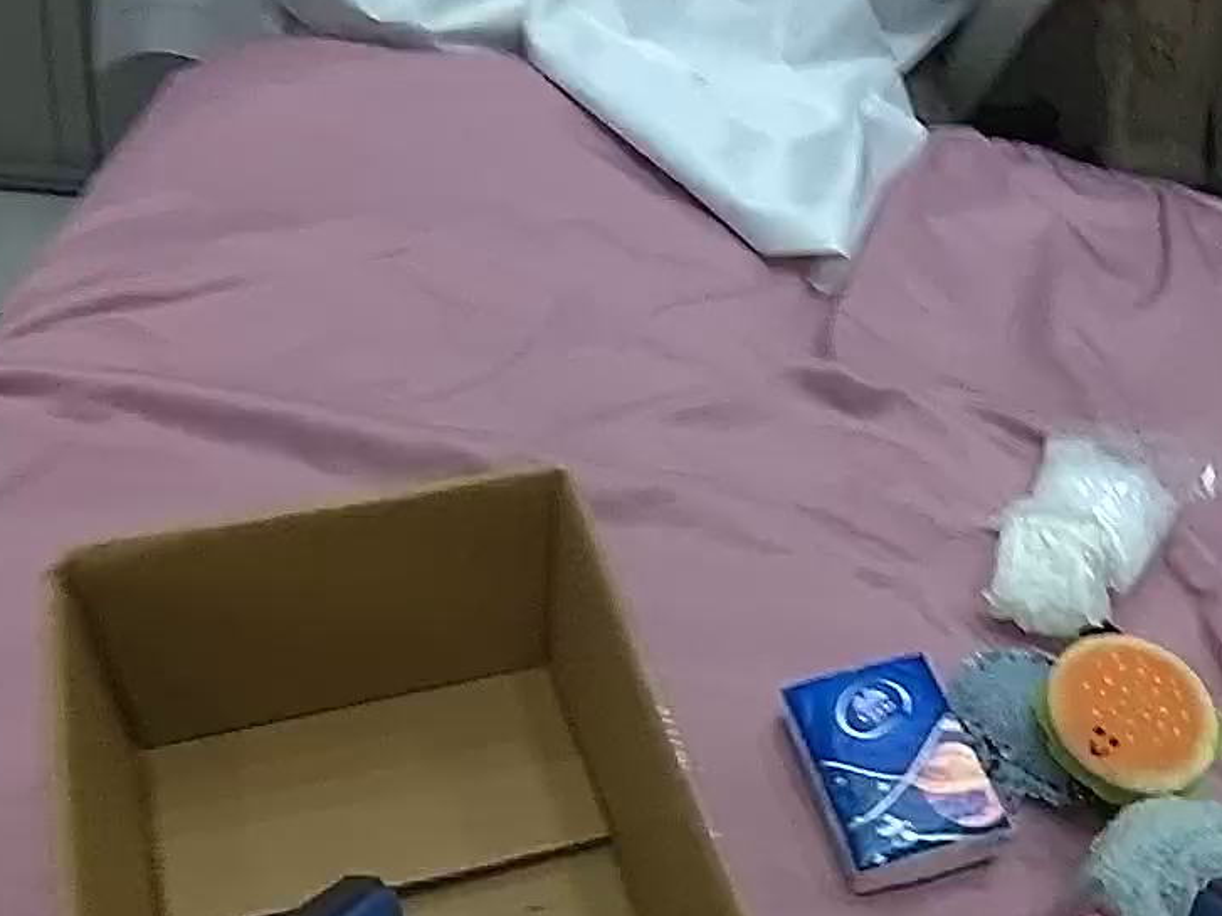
is the blue tissue pack over 3 cm wide
(A) No (B) Yes
-> (B)
Estimate the distance from the camera to the blue tissue pack.
(A) 39.7 cm (B) 20.0 cm (C) 55.9 cm (D) 28.2 cm
-> (A)
ok so the pink bedsheet near (348, 269) and the cardboard box near (404, 686), which one is further away from the camera in this shot
(A) the pink bedsheet (B) the cardboard box
-> (A)
